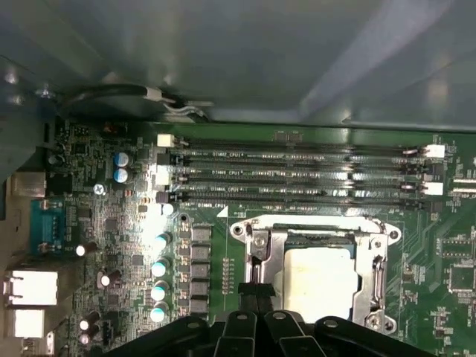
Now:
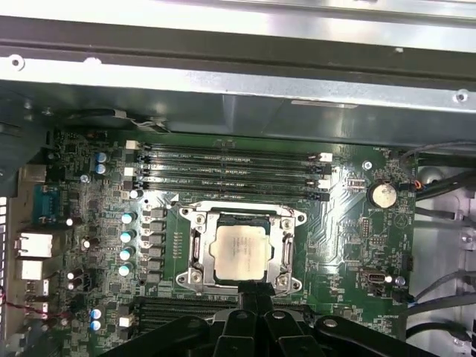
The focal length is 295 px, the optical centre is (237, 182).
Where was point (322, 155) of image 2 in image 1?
[429, 148]
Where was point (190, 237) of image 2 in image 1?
[247, 265]
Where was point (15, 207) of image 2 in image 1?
[3, 234]
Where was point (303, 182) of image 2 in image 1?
[395, 186]
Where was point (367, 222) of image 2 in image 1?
out of view
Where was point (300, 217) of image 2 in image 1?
[392, 233]
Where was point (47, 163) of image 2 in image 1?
[48, 169]
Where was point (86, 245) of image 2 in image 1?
[104, 282]
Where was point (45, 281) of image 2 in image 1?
[49, 335]
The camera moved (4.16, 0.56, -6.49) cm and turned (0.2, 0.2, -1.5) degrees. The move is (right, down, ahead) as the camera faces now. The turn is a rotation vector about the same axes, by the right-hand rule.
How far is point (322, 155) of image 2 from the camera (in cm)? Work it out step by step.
In image 1: (429, 148)
Lens distortion: small
Without the rotation = (429, 148) rotated by (-0.2, -0.2, 1.5) degrees = (428, 154)
Parallax in x = 428 - 322 = 106 px
Pixels from centre = 428 - 237 = 191 px
Depth = (focal length * move right - pixels from centre * move ahead) / parallax = (295 * 4.16 - 191 * (-6.49)) / 106 = (1227.2 - (-1239.59)) / 106 = 2466.79 / 106 = 23.3 cm
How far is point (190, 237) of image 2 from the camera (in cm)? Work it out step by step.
In image 1: (247, 265)
Lens distortion: small
Without the rotation = (247, 265) rotated by (-0.2, -0.2, 1.5) degrees = (244, 266)
Parallax in x = 244 - 190 = 54 px
Pixels from centre = 244 - 237 = 7 px
Depth = (focal length * move right - pixels from centre * move ahead) / parallax = (295 * 4.16 - 7 * (-6.49)) / 54 = (1227.2 - (-45.43)) / 54 = 1272.63 / 54 = 23.6 cm
